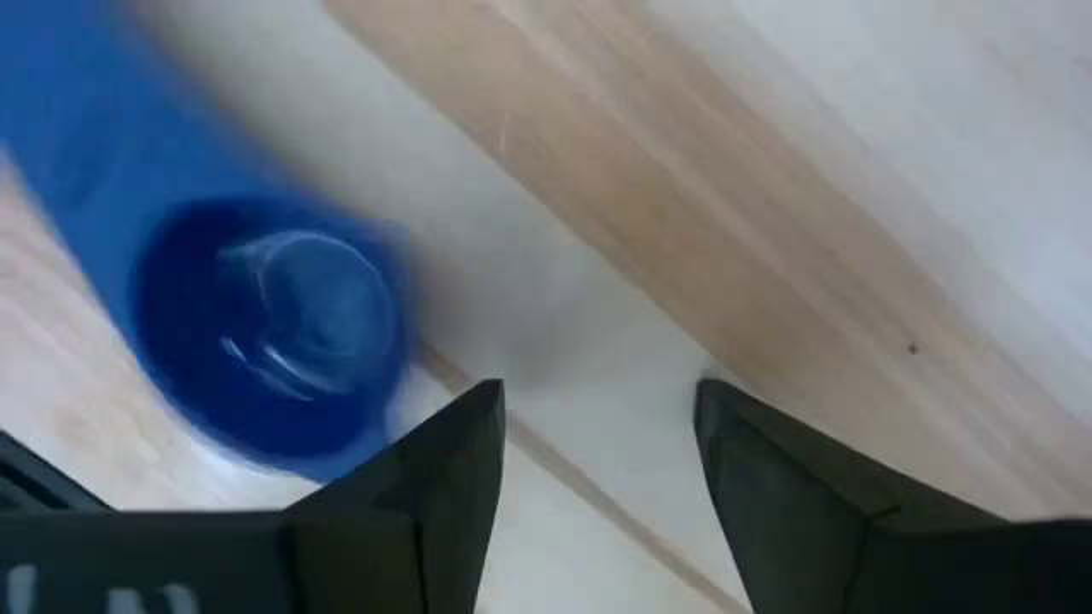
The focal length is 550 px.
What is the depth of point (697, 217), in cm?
9.1
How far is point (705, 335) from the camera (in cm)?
10.0
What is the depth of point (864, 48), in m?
0.078
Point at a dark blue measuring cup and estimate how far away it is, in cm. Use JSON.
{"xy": [248, 282], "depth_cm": 10.2}
